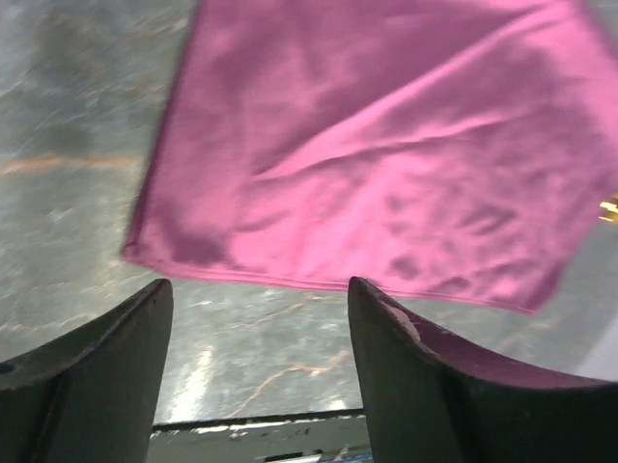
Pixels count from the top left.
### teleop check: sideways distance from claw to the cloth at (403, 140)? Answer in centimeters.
From here, 9.2 cm to the right.

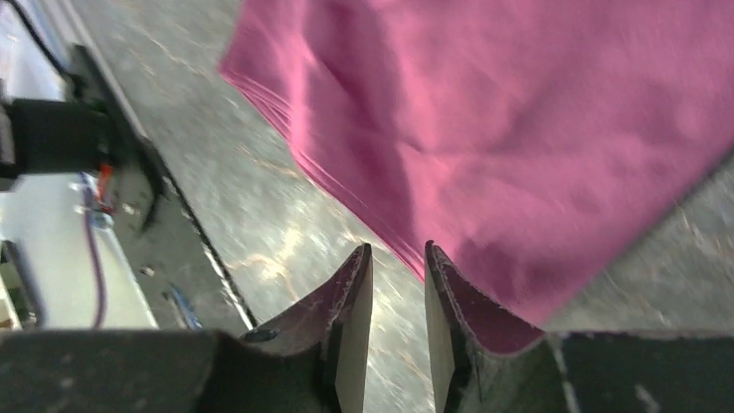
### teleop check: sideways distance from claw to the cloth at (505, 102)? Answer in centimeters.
From here, 4.2 cm to the right.

